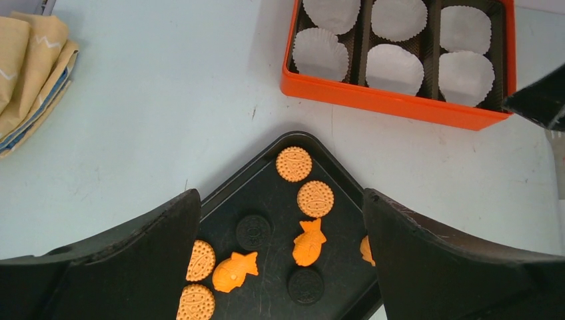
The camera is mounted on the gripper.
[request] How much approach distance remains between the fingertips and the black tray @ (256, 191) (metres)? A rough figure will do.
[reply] ~0.13 m
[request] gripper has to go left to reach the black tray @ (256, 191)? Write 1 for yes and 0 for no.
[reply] 1
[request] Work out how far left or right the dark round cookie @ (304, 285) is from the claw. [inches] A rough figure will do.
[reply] 1 in to the right
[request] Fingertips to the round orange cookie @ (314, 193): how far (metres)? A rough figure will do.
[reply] ~0.24 m
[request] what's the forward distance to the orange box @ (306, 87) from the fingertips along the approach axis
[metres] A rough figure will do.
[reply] ~0.24 m
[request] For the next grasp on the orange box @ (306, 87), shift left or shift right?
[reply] Right
